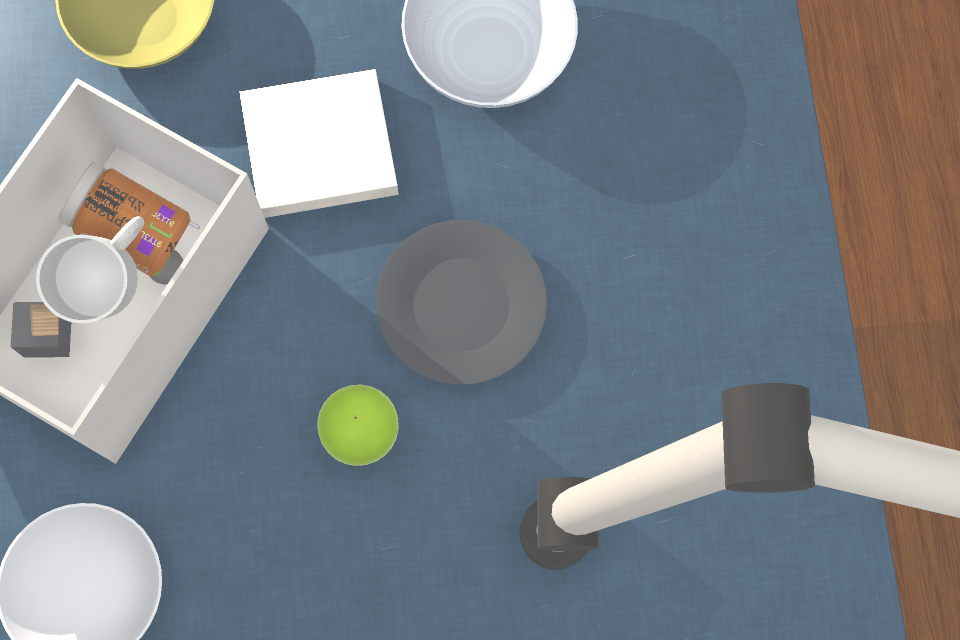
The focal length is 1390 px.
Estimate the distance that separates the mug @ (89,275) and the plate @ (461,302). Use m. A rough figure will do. 0.4
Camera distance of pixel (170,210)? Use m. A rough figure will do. 1.4
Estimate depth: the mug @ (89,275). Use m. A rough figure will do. 1.4
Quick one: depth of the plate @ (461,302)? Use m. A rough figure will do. 1.5
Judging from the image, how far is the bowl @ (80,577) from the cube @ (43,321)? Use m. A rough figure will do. 0.3
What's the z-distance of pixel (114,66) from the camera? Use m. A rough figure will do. 1.5
